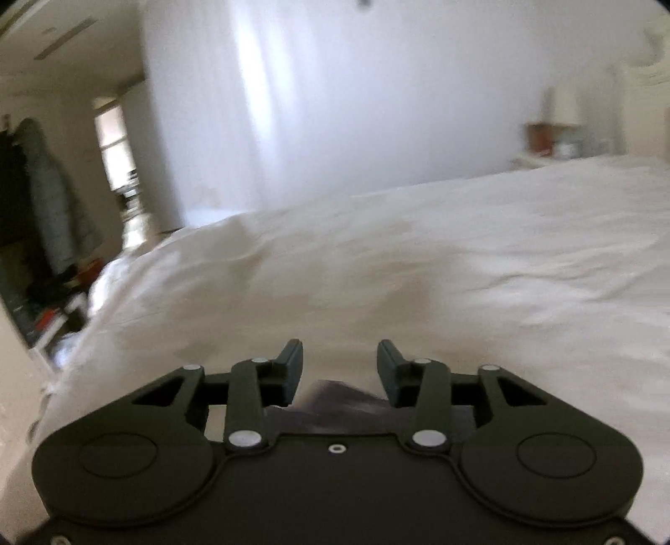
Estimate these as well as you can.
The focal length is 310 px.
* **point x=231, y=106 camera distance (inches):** 50
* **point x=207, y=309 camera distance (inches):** 15
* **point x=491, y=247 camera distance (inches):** 20
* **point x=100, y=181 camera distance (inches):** 82
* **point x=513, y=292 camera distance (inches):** 15
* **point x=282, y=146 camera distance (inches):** 50
